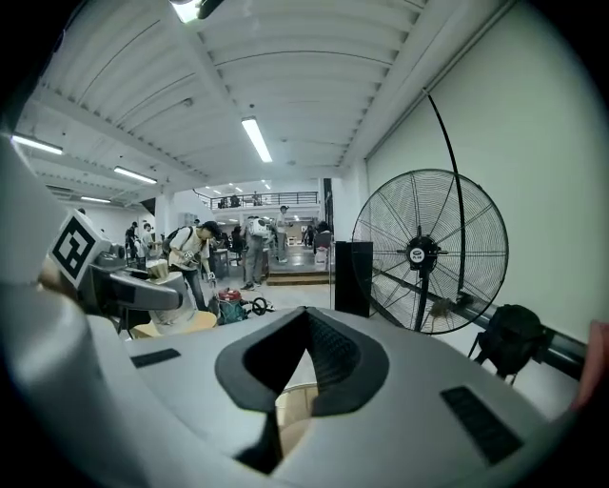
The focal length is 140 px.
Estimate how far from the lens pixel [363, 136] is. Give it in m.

It's about 2.13 m away.

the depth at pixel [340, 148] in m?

2.92 m from the camera.

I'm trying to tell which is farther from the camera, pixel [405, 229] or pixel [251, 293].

Pixel [251, 293], it's more distant.

